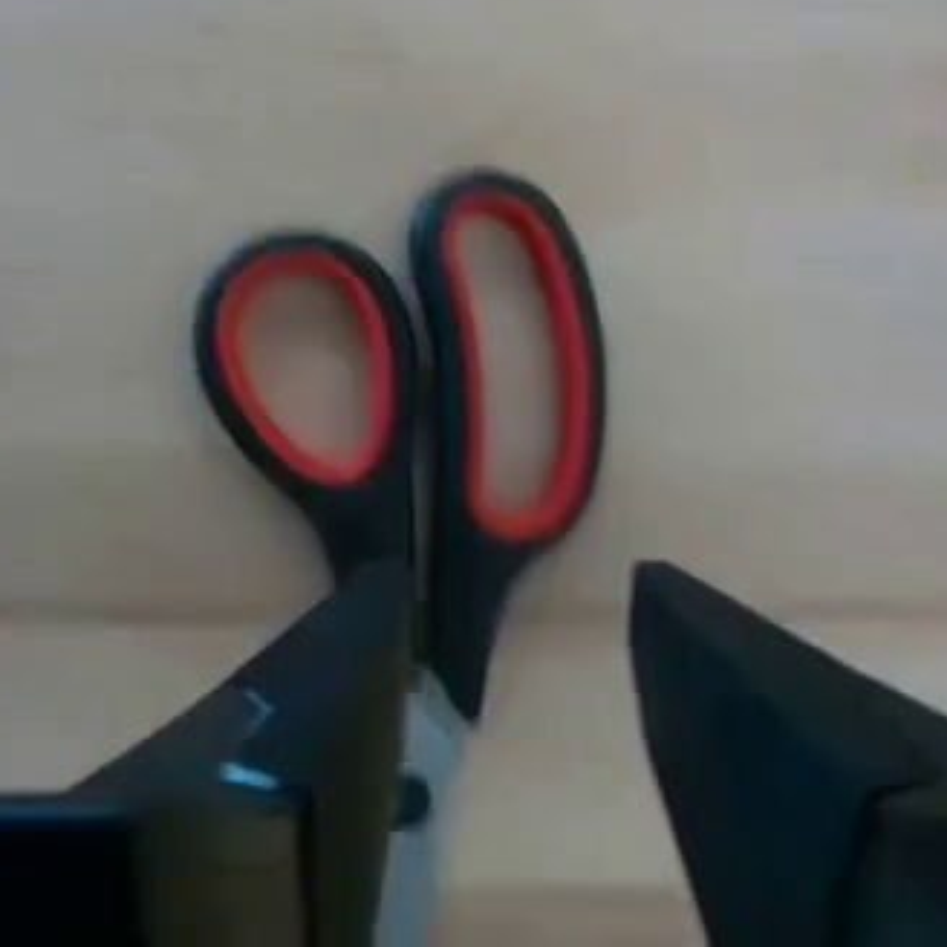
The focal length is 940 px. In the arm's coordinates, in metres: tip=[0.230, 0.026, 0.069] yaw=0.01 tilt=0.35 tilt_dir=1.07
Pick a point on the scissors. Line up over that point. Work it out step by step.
Scissors: pixel (411, 399)
Going straight down, the gripper lands at: (433, 525)
Offset right in the picture ≈ -0.004 m
Offset up in the picture ≈ 0.023 m
Picture right, in the arm's axes = (cos(yaw), sin(yaw)) = (cos(0.01), sin(0.01)) = (1.000, 0.010)
Picture up, in the arm's axes = (-sin(yaw), cos(yaw)) = (-0.010, 1.000)
Move = offset right · picture right + offset up · picture up = -0.004 · (1.000, 0.010) + 0.023 · (-0.010, 1.000) = (-0.004, 0.023) m
Goal = tip + move = (0.230, 0.026) + (-0.004, 0.023) = (0.226, 0.049) m
Length of the move = √((-0.004)² + 0.023²) = 0.023 m
Already lined up (within 0.02 m)? 0.023 ≥ 0.02, so no
